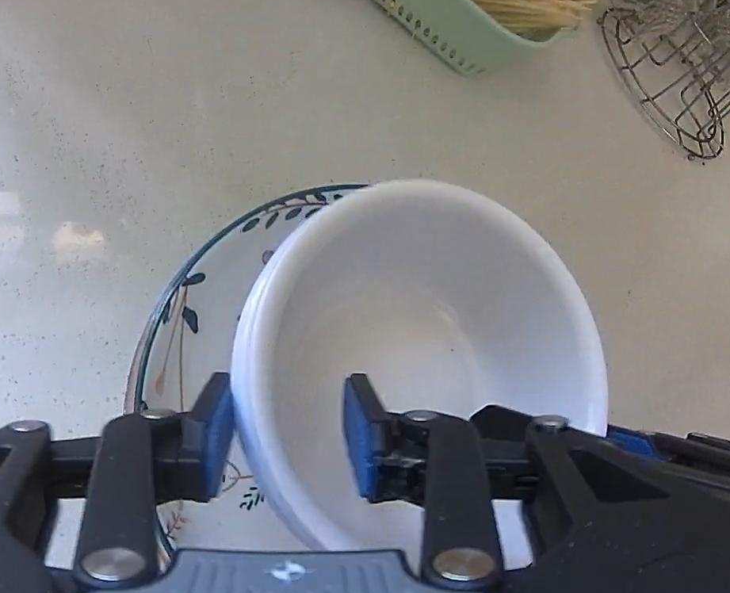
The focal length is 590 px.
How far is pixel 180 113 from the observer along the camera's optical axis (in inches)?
10.54

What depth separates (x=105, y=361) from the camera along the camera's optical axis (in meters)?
0.219

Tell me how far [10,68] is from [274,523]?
0.243m

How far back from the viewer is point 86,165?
24.0 cm

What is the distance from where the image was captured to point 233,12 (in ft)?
0.990

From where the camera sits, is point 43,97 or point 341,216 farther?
point 43,97

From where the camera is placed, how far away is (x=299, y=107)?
298 mm

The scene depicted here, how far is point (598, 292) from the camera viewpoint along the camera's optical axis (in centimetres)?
34.7

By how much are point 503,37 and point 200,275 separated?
0.215 metres

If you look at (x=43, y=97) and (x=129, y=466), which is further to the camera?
(x=43, y=97)

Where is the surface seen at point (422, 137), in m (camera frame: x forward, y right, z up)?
(0.327, 0.034, 0.089)

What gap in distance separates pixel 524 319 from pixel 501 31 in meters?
0.181

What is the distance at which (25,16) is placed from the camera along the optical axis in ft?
0.811

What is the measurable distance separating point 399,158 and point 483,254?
0.455 feet

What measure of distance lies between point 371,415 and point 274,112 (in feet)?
0.704

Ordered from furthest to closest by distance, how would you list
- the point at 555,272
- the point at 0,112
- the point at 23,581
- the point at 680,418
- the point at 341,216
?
the point at 680,418, the point at 0,112, the point at 555,272, the point at 341,216, the point at 23,581

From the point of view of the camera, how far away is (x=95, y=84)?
25.3 centimetres

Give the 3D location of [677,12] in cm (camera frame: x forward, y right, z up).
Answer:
(39.9, 26.6, 22.4)

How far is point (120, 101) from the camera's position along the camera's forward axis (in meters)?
0.256

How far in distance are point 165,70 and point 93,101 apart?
0.138 ft

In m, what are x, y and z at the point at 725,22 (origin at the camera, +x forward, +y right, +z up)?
(0.439, 0.350, 0.244)

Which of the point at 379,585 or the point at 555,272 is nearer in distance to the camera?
the point at 379,585

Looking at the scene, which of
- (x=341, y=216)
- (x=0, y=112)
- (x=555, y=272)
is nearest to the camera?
(x=341, y=216)
